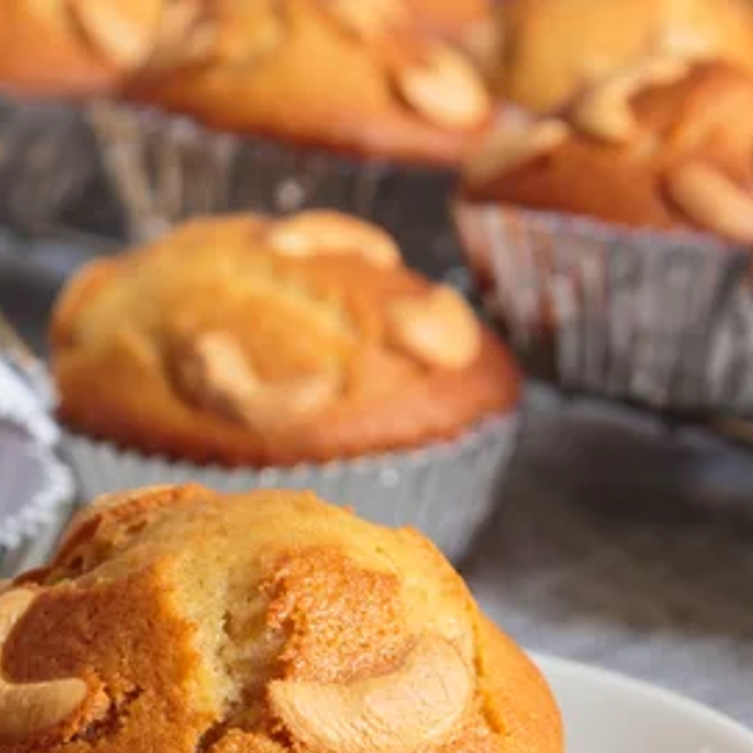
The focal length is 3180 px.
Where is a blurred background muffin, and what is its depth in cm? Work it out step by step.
Pixel: (284, 373)
Edge pixels: (51, 329), (512, 412)
Span in pixels = sqrt((512 - 51)^2 + (412 - 329)^2) = 468 px
Physical span: about 7.2 cm
Distance = focal length * physical span / span in pixels = 3180 * 7.2 / 468 = 48.9 cm
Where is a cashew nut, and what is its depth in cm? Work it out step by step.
Pixel: (382, 704)
Edge pixels: (284, 723), (473, 687)
Span in pixels = sqrt((473 - 284)^2 + (723 - 687)^2) = 192 px
Physical span: about 2.0 cm
Distance = focal length * physical span / span in pixels = 3180 * 2.0 / 192 = 33.1 cm
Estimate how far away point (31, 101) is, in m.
0.646
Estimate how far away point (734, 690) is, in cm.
46.2
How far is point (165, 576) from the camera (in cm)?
34.2
